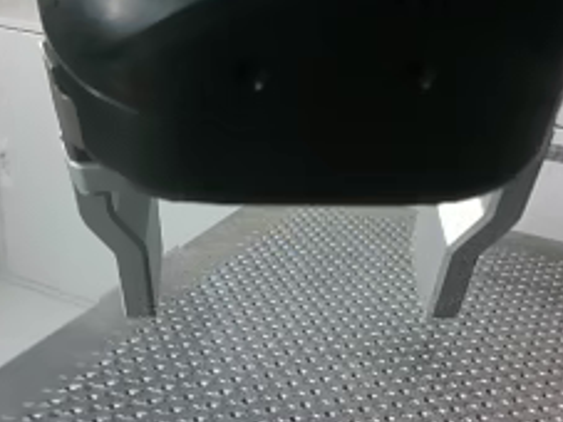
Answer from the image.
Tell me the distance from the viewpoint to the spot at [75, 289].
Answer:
196.0 cm
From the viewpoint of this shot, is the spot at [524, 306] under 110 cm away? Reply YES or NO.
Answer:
YES
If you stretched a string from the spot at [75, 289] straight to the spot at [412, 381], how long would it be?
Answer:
149.6 cm
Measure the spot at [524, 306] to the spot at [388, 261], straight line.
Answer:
14.4 cm
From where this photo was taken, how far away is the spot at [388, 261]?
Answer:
81.6 cm
